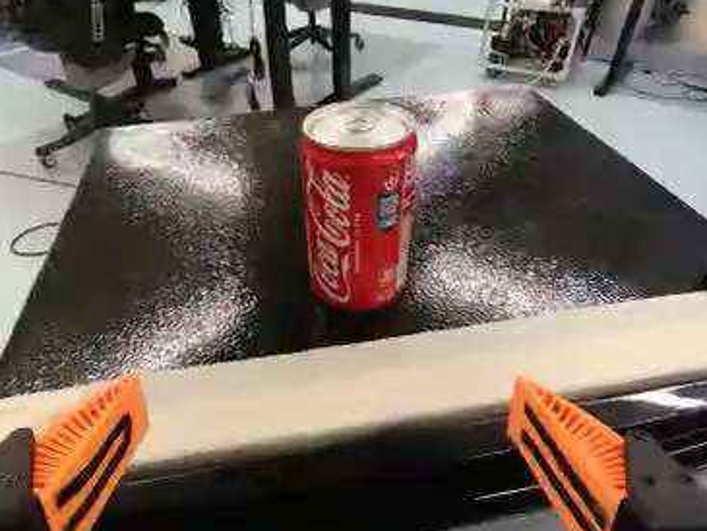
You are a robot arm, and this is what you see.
the red drink can span (millimeters) ... 113
depth of the fridge (millimeters) ... 334
true width of the red drink can (millimeters) ... 56
